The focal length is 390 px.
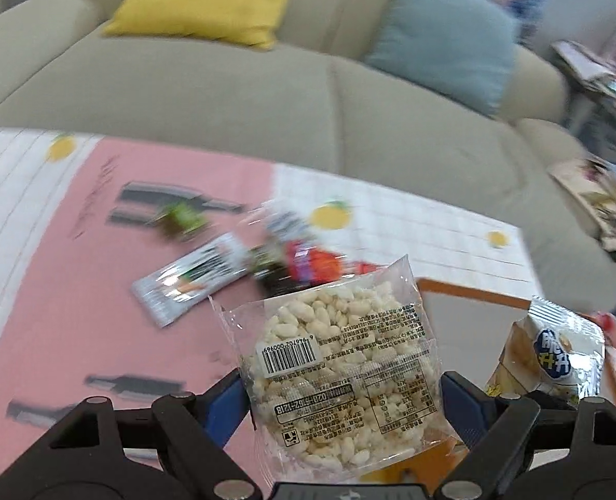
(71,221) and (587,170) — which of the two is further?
(587,170)

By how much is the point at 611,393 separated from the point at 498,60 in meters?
1.068

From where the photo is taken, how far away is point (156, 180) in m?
0.507

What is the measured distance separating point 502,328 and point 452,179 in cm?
40.7

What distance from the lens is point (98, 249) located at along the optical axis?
1.329ft

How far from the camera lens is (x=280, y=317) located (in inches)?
5.51

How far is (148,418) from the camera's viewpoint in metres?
0.087

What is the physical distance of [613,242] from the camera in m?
0.851

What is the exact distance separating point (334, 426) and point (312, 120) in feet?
2.265

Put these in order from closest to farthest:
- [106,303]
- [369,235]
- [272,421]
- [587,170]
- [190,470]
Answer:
1. [190,470]
2. [272,421]
3. [106,303]
4. [369,235]
5. [587,170]

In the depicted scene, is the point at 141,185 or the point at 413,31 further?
the point at 413,31

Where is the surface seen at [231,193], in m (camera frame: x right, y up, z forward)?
(-0.108, 0.080, 0.531)

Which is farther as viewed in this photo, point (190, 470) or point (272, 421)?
point (272, 421)

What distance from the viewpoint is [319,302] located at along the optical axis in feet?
0.473

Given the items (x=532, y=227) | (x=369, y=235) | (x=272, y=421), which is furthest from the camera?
(x=532, y=227)

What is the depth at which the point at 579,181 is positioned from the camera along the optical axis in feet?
3.218

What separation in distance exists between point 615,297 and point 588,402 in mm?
1235

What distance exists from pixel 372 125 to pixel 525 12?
0.947m

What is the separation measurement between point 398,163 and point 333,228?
267 mm

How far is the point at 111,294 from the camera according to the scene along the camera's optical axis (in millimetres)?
375

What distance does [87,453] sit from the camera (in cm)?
6.2

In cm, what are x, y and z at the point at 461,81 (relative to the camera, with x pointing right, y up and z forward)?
(44.9, 52.7, 103.5)

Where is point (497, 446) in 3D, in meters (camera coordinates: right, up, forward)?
(0.039, -0.041, 0.066)
